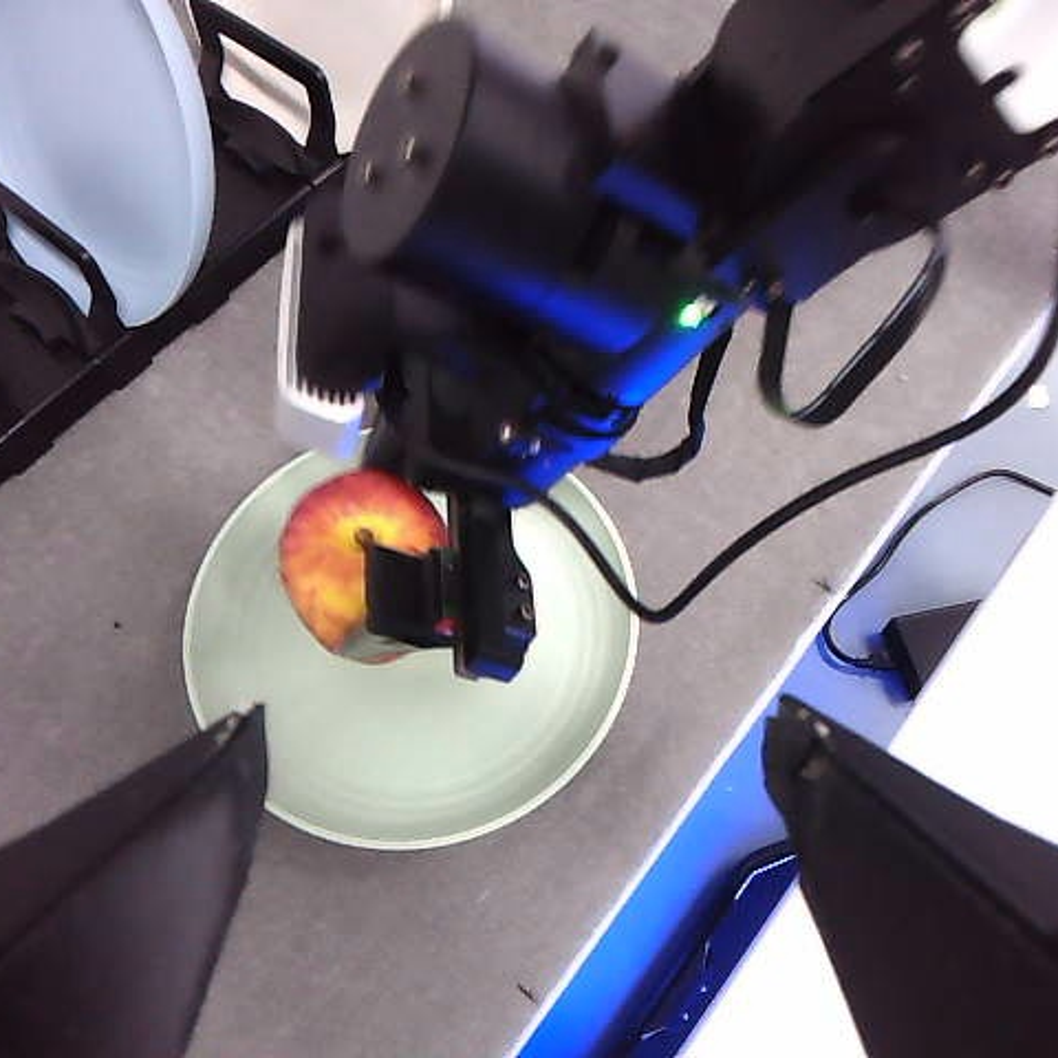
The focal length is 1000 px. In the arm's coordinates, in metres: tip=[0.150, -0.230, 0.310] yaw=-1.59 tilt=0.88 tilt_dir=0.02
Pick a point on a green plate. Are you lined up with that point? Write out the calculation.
Green plate: at (402, 754)
Where the gripper would land, going straight down: (560, 979)
Offset right in the image ≈ -0.066 m
Offset up in the image ≈ 0.089 m
Image right, in the arm's axes = (cos(yaw), sin(yaw)) = (cos(-1.59), sin(-1.59)) = (-0.019, -1.000)
Image up, in the arm's axes = (-sin(yaw), cos(yaw)) = (1.000, -0.019)
Move = offset right * image right + offset up * image up = -0.066 * (-0.019, -1.000) + 0.089 * (1.000, -0.019) = (0.090, 0.064) m
Target = tip + move = (0.150, -0.230) + (0.090, 0.064) = (0.240, -0.166) m
Distance to move = sqrt(0.090^2 + 0.064^2) = 0.110 m
Lined up (within 0.02 m)? 0.110 >= 0.02, so no
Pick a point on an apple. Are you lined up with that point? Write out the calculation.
Apple: at (358, 508)
Where the gripper would land, going straight down: (560, 979)
Offset right in the image ≈ -0.057 m
Offset up in the image ≈ 0.121 m
Image right, in the arm's axes = (cos(yaw), sin(yaw)) = (cos(-1.59), sin(-1.59)) = (-0.019, -1.000)
Image up, in the arm's axes = (-sin(yaw), cos(yaw)) = (1.000, -0.019)
Move = offset right * image right + offset up * image up = -0.057 * (-0.019, -1.000) + 0.121 * (1.000, -0.019) = (0.122, 0.055) m
Target = tip + move = (0.150, -0.230) + (0.122, 0.055) = (0.272, -0.175) m
Distance to move = sqrt(0.122^2 + 0.055^2) = 0.134 m
Lined up (within 0.02 m)? 0.134 >= 0.02, so no
